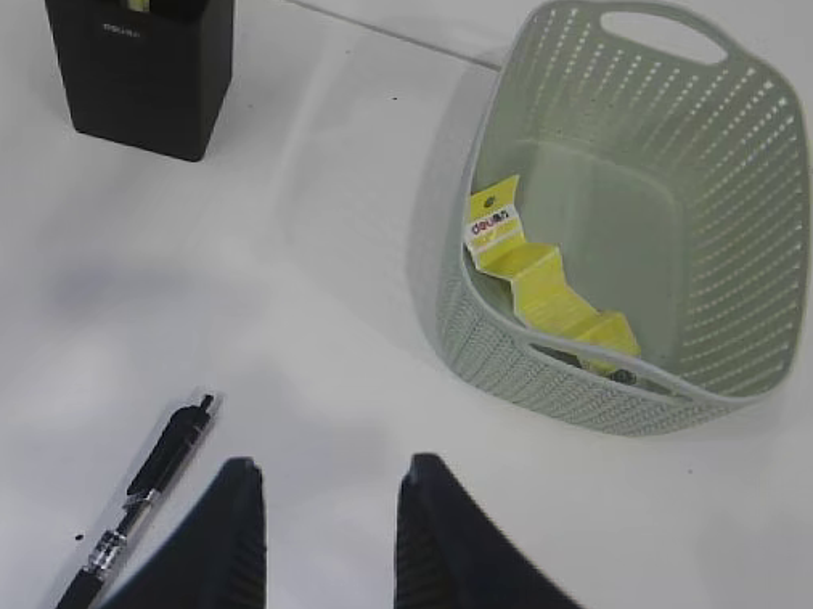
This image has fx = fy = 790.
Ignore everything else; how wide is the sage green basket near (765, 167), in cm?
20
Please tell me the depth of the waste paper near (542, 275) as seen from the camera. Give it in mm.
423
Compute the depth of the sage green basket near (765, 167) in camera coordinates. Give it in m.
0.41
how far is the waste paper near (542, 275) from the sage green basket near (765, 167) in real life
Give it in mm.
126
